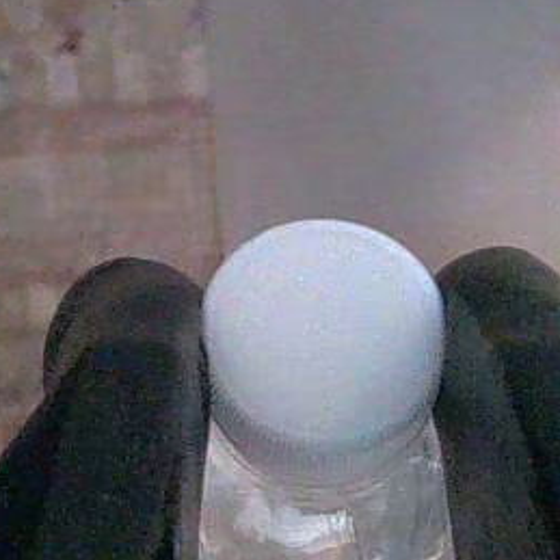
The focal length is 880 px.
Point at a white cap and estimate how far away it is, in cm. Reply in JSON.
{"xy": [321, 310], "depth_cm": 9.2}
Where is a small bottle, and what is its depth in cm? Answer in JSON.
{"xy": [325, 513], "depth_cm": 10.9}
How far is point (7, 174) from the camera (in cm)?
65.5
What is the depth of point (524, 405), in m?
0.069
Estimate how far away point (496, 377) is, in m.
0.074
